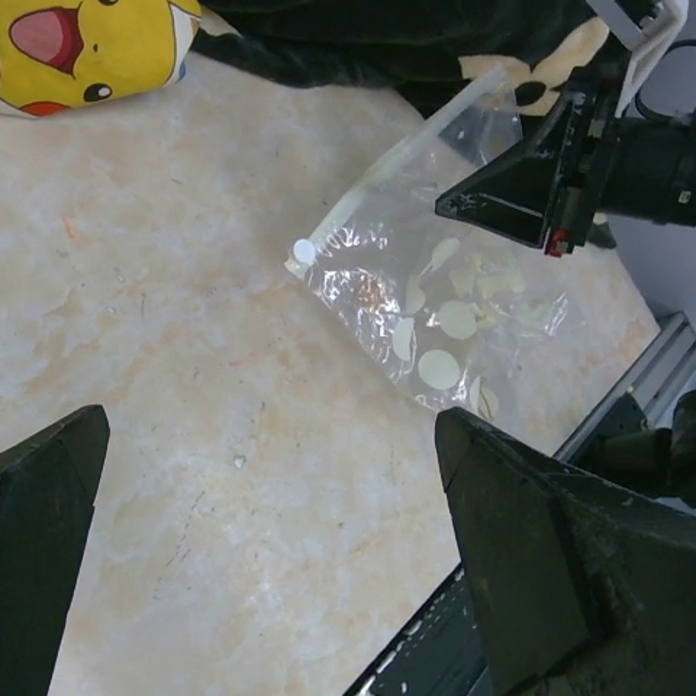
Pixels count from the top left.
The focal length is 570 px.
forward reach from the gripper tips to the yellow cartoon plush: 26.3 centimetres
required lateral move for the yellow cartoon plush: Left
